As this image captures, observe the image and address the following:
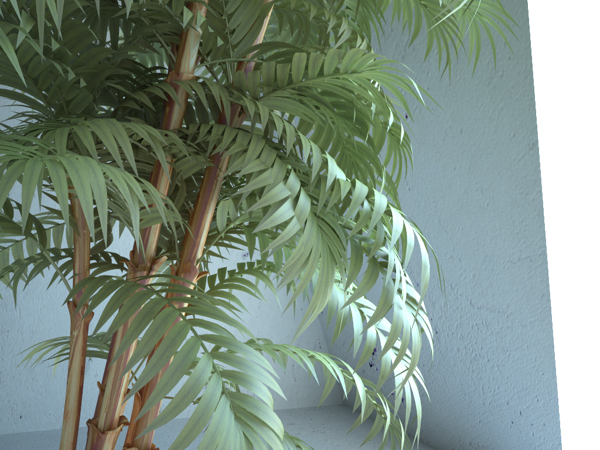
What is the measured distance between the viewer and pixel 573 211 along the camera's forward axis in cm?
162

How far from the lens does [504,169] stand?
4.89 feet

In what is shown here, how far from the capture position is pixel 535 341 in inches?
66.4

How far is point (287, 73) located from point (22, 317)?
1343 mm

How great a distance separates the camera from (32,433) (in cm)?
165

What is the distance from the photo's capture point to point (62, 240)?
166 cm

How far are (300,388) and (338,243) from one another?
82.4 inches

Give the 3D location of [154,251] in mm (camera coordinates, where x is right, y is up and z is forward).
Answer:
(-188, -34, 670)

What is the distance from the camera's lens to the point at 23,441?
5.20 feet

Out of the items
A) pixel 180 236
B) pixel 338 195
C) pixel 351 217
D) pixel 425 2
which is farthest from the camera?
pixel 351 217

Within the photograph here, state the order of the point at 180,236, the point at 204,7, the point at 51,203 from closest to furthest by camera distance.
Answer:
1. the point at 204,7
2. the point at 180,236
3. the point at 51,203

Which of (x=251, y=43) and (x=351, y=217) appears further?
(x=351, y=217)

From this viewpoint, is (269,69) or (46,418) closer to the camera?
(269,69)

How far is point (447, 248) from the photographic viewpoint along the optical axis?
5.81 ft

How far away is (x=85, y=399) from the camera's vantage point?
177 centimetres

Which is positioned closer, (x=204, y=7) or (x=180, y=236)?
(x=204, y=7)

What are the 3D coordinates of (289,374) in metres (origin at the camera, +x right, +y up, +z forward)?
(-0.05, -0.70, 2.44)

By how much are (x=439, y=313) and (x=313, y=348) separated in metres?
0.80

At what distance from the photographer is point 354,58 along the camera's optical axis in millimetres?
614

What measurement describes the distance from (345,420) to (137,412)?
6.28 ft

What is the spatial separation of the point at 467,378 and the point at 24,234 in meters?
1.77

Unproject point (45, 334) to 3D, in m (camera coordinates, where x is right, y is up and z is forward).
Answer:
(-0.81, -0.35, 1.66)

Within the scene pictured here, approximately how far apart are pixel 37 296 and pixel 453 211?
135 cm
